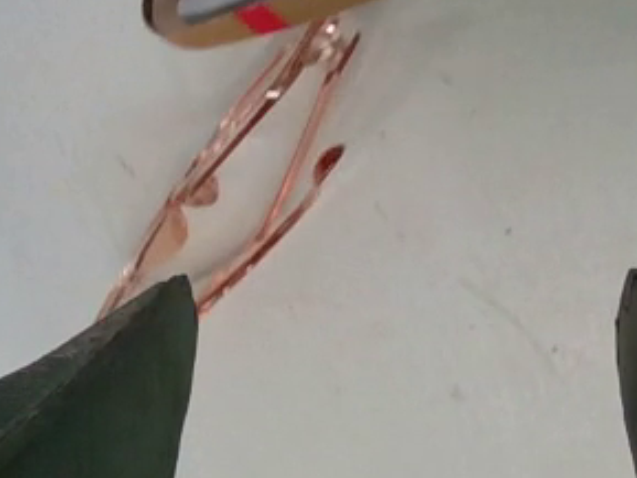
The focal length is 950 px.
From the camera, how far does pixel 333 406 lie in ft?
0.989

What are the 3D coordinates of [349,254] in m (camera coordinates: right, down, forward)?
(0.010, 0.004, 0.276)

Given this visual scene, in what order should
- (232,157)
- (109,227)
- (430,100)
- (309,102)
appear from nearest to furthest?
1. (430,100)
2. (309,102)
3. (232,157)
4. (109,227)

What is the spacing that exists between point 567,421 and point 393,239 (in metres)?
0.068

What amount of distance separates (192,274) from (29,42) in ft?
0.324

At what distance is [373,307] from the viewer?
0.909 ft

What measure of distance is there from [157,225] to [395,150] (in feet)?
0.336

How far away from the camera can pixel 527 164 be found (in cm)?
23.0

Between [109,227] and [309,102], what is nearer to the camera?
[309,102]

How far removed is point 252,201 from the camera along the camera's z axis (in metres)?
0.293

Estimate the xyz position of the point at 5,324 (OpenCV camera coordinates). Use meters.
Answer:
(-0.127, 0.035, 0.406)

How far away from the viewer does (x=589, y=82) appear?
0.698 feet

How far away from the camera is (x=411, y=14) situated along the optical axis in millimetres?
236

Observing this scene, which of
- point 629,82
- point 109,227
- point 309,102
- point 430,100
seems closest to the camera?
point 629,82

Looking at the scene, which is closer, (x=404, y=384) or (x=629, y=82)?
(x=629, y=82)

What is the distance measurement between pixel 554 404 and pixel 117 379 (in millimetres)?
162

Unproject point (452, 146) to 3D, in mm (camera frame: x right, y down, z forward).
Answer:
(35, -24, 242)

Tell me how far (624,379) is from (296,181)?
0.499ft

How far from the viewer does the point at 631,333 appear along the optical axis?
137 millimetres

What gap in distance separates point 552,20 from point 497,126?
31 millimetres

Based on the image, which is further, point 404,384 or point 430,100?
point 404,384

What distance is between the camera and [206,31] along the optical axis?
0.217 meters

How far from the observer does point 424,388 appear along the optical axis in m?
0.275
